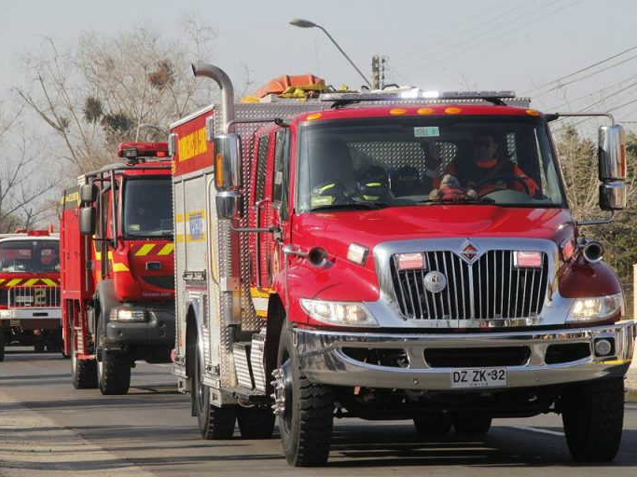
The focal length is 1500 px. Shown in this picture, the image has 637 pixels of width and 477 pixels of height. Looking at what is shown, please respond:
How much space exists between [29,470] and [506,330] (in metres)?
3.91

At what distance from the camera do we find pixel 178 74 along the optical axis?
6459cm

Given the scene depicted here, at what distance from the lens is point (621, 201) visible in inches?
422

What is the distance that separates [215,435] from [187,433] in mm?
974

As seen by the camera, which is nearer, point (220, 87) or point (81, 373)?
point (220, 87)

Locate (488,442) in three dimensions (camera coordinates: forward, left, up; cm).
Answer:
(1254, -142, -171)

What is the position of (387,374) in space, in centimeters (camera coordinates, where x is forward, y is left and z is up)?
(959, -44, -87)

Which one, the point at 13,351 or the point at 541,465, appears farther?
the point at 13,351

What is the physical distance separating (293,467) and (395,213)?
191 cm

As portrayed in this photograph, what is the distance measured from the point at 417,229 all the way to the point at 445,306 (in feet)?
1.98

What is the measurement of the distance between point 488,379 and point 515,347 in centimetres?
28

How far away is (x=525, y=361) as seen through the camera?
31.9 feet

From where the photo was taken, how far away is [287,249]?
34.3 ft

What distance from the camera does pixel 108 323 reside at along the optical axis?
19592mm

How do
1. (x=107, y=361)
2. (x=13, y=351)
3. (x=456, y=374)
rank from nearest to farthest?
1. (x=456, y=374)
2. (x=107, y=361)
3. (x=13, y=351)

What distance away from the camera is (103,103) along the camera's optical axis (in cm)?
6775

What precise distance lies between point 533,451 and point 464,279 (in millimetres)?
2525

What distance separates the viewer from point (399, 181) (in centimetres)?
1068

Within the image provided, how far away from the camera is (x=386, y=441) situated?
12.8 meters

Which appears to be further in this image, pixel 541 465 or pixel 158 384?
pixel 158 384

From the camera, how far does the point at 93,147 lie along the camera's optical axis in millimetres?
70994

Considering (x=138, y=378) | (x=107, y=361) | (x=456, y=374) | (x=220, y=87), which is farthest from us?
(x=138, y=378)

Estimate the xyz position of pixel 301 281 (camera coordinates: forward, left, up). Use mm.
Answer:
(10078, 113, -292)
